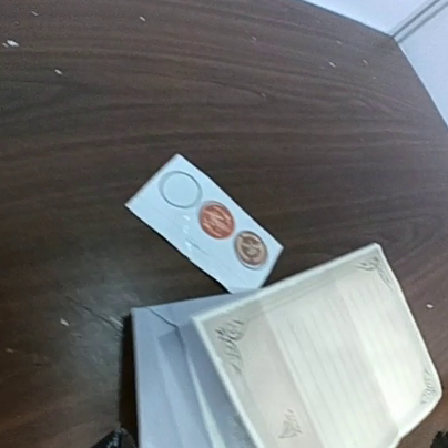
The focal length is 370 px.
the round sticker near column 216, row 219 est. width ... 0.031 meters
true length of the paper near column 179, row 202 ... 0.117 meters
